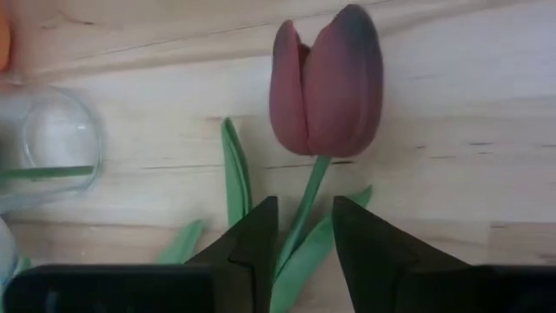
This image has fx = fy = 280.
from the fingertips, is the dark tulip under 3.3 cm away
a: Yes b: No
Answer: b
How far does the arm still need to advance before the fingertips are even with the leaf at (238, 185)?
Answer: 1.5 cm.
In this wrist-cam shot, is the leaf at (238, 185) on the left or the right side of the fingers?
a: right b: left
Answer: b
